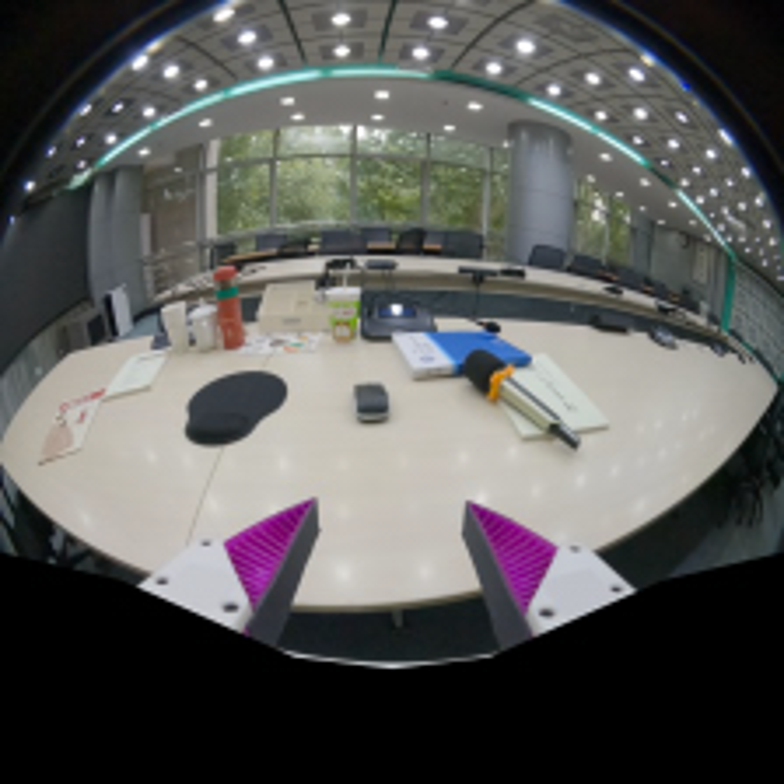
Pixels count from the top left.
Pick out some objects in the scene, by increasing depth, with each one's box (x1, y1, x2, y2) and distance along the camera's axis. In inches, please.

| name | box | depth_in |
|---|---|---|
| black electronic device | [354, 382, 388, 424] | 19.4 |
| black mouse pad | [186, 371, 287, 444] | 19.9 |
| white notepad | [500, 354, 609, 438] | 24.1 |
| blue book | [392, 332, 532, 378] | 26.1 |
| white paper cup | [161, 301, 189, 354] | 26.3 |
| red bottle | [214, 266, 245, 350] | 26.4 |
| white paper cup | [326, 287, 360, 343] | 27.7 |
| black electronic device | [360, 294, 438, 340] | 32.8 |
| black electronic device | [588, 312, 634, 332] | 40.6 |

